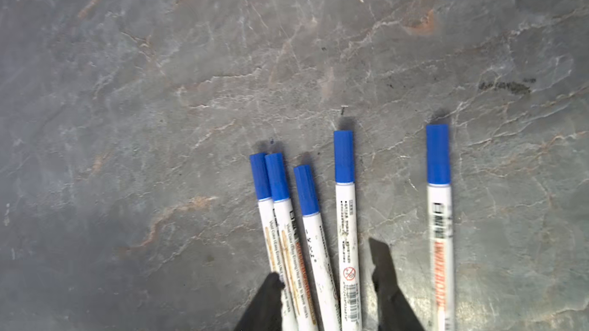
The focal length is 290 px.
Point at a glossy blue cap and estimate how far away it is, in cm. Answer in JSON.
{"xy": [279, 186], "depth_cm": 22.0}
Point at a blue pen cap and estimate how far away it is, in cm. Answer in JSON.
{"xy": [304, 184], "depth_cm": 21.0}
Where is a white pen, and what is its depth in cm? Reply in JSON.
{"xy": [344, 149], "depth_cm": 19.7}
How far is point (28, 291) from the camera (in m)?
0.416
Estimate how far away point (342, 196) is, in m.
0.197
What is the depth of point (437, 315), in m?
0.184
